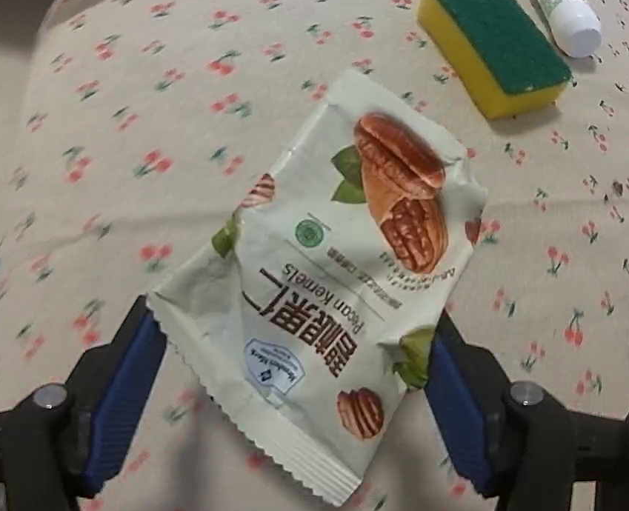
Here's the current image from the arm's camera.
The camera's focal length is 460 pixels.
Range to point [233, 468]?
Approximately 158 millimetres.

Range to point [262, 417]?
Approximately 109 millimetres.

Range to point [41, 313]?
Approximately 172 millimetres.

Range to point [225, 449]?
Approximately 160 millimetres.

